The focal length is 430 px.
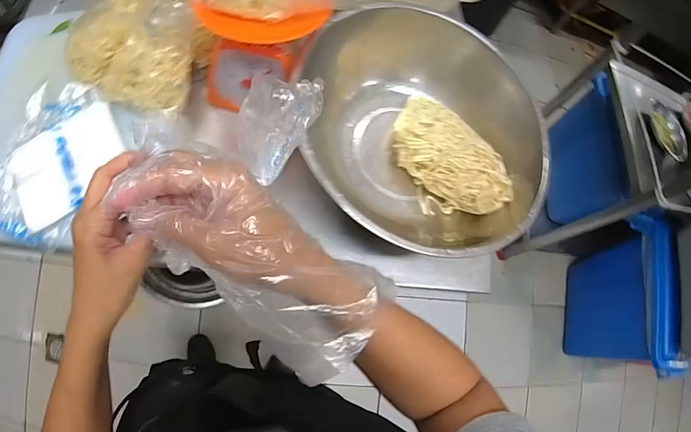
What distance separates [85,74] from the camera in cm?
47.7

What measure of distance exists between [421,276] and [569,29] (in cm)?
233.7

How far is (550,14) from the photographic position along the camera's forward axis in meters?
1.98

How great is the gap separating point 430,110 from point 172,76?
33.6 cm

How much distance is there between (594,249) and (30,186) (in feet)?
5.69

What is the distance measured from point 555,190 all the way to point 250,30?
1230 millimetres

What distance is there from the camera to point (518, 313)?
1.49 metres

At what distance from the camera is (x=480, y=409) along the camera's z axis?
31.4 cm

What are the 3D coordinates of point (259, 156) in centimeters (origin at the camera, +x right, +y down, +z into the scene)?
(-6.9, -4.9, 33.8)

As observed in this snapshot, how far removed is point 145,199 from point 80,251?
81 mm

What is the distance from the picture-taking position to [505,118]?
524 millimetres

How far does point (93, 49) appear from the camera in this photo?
1.511 feet

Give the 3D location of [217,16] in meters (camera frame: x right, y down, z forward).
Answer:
(-0.129, -0.222, 0.415)

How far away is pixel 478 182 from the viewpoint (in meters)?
0.51

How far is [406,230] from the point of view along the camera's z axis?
58.5cm

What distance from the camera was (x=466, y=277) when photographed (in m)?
0.58

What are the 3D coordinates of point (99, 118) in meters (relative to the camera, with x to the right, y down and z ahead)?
(-0.322, -0.139, 0.489)
